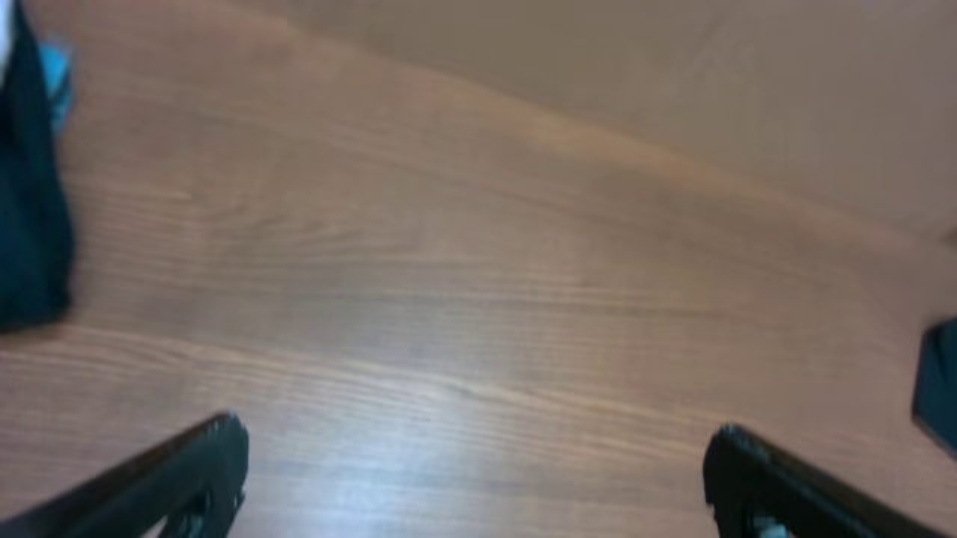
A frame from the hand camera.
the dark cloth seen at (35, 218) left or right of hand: left
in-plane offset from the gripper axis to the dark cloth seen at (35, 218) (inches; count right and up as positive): -10.1, -0.9
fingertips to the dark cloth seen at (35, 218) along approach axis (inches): 7.5
